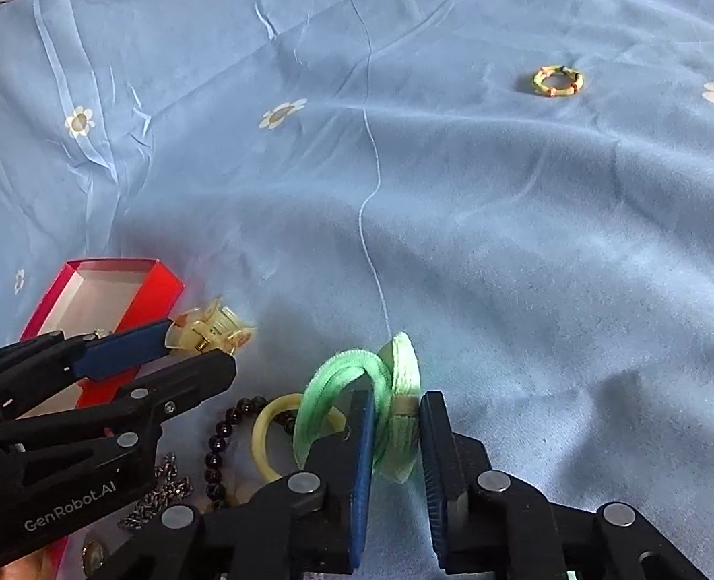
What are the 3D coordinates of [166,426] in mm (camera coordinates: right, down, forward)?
(-99, 69, 189)

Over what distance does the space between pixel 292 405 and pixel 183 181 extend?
273 millimetres

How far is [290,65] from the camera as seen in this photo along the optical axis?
0.349 meters

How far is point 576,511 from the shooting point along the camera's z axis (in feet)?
0.218

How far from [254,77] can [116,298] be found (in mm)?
250

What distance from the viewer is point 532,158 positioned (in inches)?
6.25

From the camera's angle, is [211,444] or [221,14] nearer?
[211,444]

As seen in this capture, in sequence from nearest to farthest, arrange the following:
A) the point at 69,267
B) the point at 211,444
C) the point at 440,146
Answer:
the point at 211,444
the point at 440,146
the point at 69,267

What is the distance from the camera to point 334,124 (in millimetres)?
263

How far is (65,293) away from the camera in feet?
1.158

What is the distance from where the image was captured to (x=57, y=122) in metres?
0.422

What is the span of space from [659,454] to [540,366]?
0.047 meters

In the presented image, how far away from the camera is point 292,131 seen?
0.958 feet

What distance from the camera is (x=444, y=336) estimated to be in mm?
141

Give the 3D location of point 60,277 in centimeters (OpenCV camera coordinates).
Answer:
(-30.8, -1.3, 35.0)

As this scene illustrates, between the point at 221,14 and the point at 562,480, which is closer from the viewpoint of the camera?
the point at 562,480

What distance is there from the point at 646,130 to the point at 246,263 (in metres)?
0.214

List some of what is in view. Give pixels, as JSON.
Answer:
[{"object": "small gold-green ring", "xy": [559, 80]}, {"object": "green satin hair tie", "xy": [384, 406]}]
